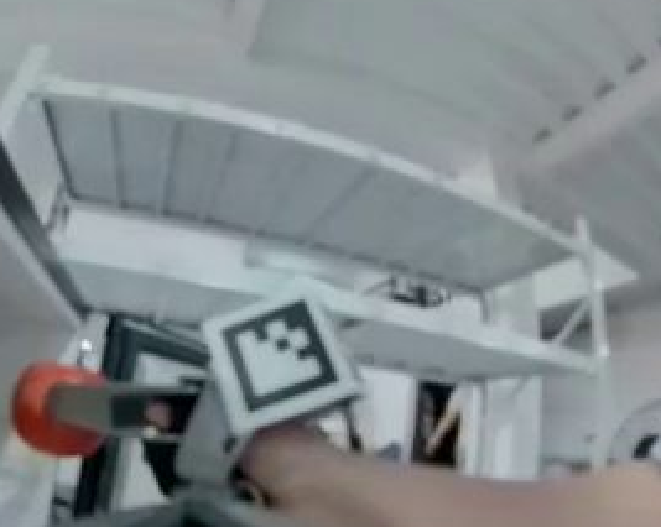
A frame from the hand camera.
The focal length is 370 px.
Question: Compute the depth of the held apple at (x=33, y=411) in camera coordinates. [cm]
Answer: Roughly 18.0 cm

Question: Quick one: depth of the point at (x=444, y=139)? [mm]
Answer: Roughly 2113 mm

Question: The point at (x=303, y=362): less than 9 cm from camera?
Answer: No

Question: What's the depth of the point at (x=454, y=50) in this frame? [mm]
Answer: Roughly 1850 mm

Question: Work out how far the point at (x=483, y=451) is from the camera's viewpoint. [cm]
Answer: Roughly 161.5 cm

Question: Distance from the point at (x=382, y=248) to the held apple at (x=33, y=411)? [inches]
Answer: Roughly 56.0 in

